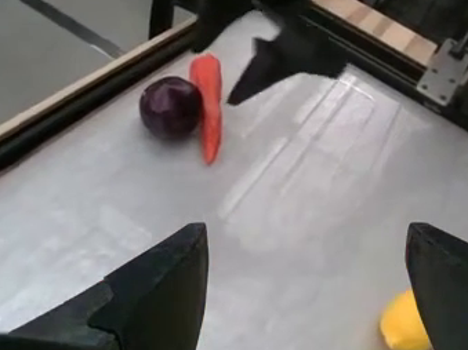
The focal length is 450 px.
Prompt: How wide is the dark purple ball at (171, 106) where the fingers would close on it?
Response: Roughly 6.4 cm.

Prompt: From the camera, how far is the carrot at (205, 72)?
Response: Its depth is about 53.2 cm.

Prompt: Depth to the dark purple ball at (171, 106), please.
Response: Somewhere near 45.9 cm.

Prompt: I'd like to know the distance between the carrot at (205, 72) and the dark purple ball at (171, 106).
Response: approx 9.2 cm

